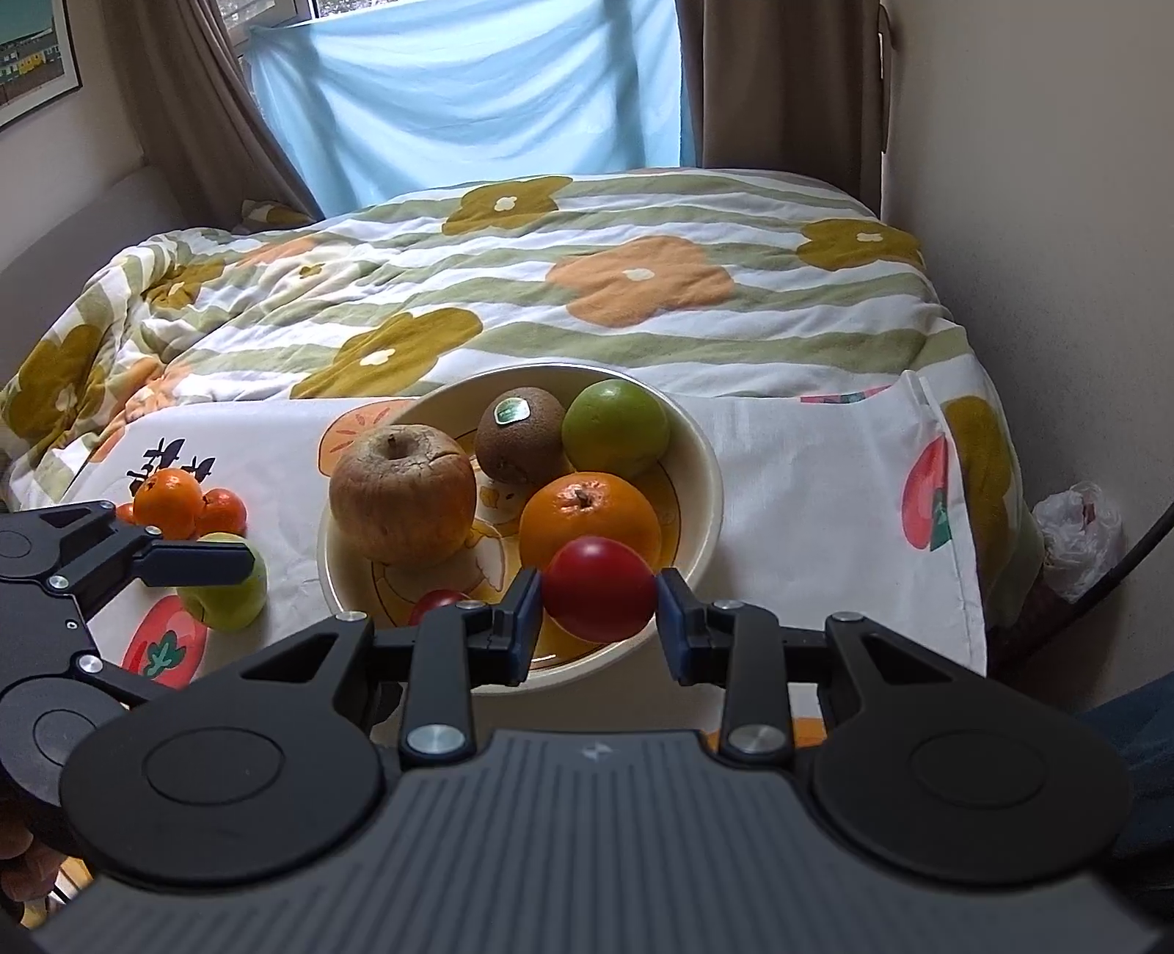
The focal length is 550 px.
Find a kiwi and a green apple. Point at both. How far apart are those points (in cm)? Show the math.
Kiwi: at (519, 432), depth ≈ 27.7 cm
Green apple: at (613, 428), depth ≈ 26.3 cm
Gap in the image plane ≈ 4.7 cm
Depth gap = 27.7 - 26.3 = 1.4 cm
Total distance = sqrt(gap in the image plane^2 + depth gap^2) = sqrt(4.7^2 + 1.4^2) = 4.9 cm
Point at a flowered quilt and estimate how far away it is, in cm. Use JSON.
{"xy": [690, 279], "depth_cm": 80.2}
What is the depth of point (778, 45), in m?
0.98
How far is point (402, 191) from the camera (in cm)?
149.5
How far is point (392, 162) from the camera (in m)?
1.43
